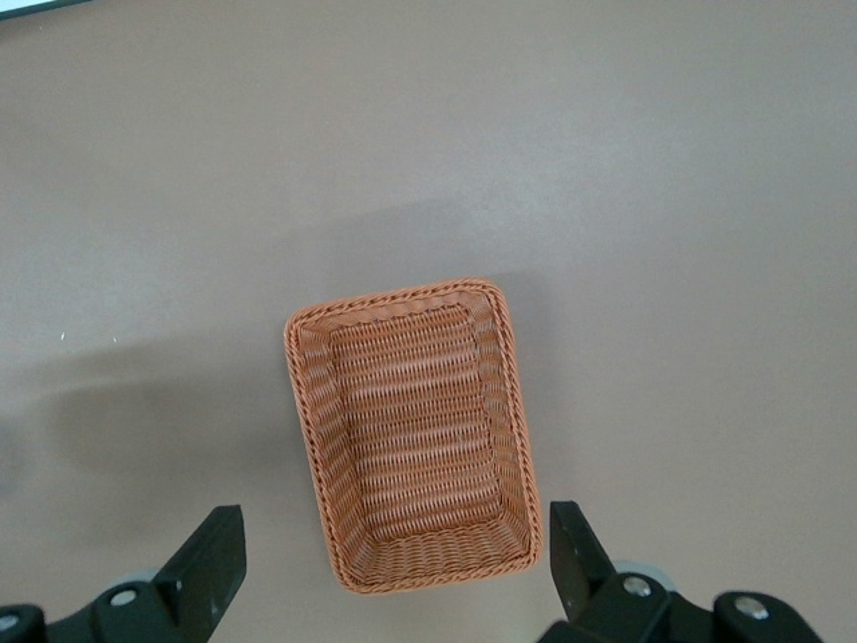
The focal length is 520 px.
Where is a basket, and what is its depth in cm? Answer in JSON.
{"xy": [403, 374], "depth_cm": 62.1}
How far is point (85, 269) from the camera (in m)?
0.62
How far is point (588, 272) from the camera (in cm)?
60.1
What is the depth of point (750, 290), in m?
0.60
